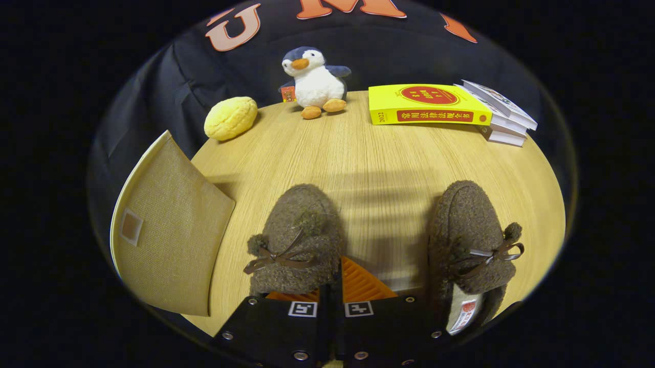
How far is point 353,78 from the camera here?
18.16 inches

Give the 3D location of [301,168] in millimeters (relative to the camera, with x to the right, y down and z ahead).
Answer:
(-50, -42, 273)

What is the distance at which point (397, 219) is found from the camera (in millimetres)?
191

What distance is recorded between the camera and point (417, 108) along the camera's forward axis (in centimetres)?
24.9

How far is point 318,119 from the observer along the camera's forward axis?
363 mm

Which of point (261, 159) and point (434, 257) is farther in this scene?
point (261, 159)

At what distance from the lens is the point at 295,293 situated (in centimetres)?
8.4

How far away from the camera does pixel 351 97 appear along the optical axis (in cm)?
41.4

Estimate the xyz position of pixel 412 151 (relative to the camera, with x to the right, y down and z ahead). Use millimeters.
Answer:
(134, -75, 249)

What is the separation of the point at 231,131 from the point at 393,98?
41.1 cm

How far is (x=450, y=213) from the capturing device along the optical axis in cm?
12.4

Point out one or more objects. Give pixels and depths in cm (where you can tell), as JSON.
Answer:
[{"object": "yellow bun-shaped toy", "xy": [230, 117], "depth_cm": 33.9}, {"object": "yellow book", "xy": [428, 105], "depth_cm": 24.2}, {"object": "wooden table", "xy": [378, 153], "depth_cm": 26.1}, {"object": "beige fabric storage box", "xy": [169, 230]}, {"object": "plush penguin", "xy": [315, 82], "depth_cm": 30.6}]

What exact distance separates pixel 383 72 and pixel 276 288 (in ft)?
2.155

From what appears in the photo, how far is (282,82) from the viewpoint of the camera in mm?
514

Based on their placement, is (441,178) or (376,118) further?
(376,118)

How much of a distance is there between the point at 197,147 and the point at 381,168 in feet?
3.043

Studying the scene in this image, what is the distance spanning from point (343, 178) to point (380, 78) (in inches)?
19.21

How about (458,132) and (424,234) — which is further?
(458,132)
